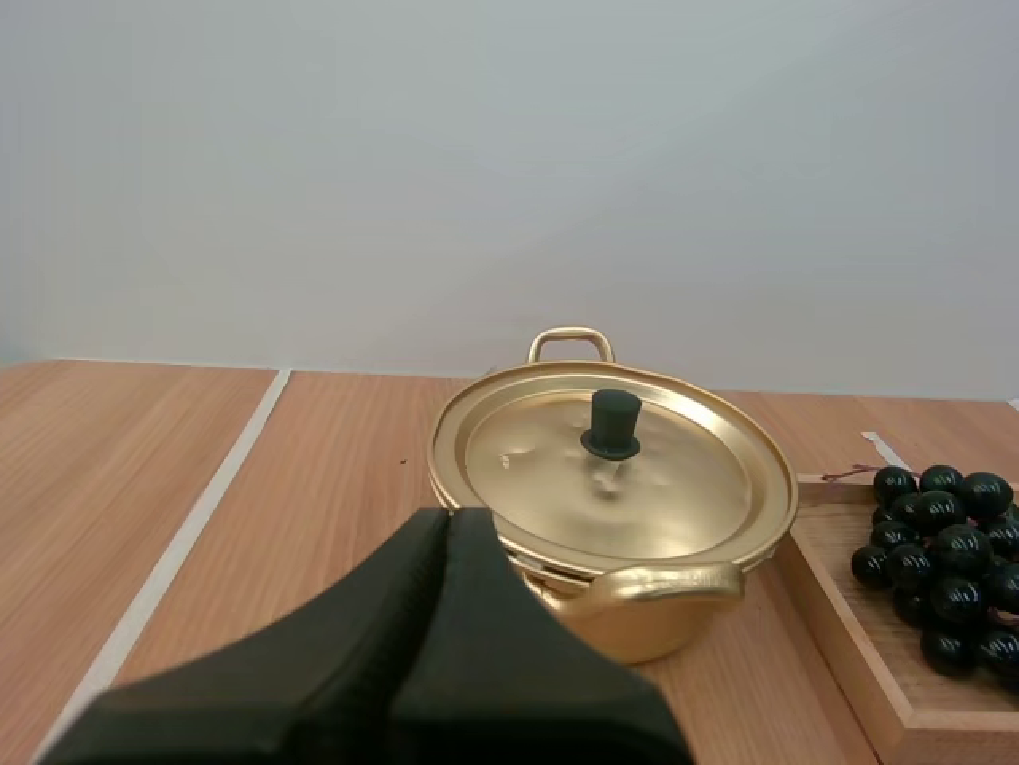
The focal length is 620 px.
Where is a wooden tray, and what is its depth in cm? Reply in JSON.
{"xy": [921, 717], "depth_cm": 23.2}
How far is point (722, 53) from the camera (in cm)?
38.8
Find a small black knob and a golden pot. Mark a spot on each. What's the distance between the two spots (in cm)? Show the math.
Small black knob: pixel (610, 439), depth ≈ 27.7 cm
Golden pot: pixel (631, 526), depth ≈ 24.5 cm
Offset in the image plane ≈ 3.2 cm
Depth offset = 27.7 - 24.5 = 3.2 cm
Straight-line distance = √(offset in the image plane² + depth offset²) = √(3.2² + 3.2²) = 4.5 cm
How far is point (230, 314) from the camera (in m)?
0.465
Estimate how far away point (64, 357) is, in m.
0.477
